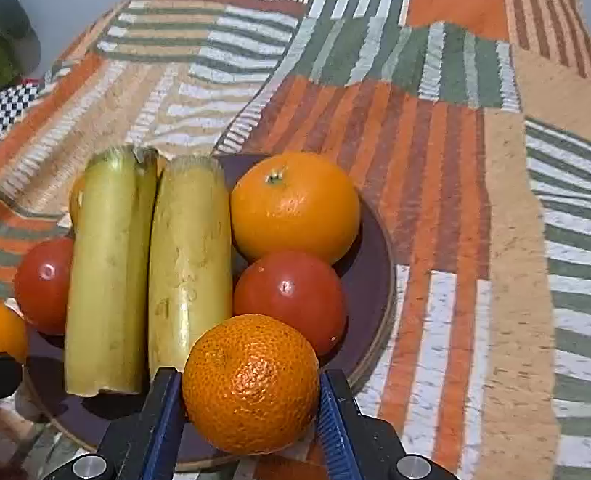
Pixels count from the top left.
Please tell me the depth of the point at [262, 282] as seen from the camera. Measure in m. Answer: 0.175
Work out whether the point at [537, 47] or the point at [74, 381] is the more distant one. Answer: point at [537, 47]
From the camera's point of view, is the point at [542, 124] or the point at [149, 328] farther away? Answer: point at [542, 124]
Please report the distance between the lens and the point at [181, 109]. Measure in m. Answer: 0.367
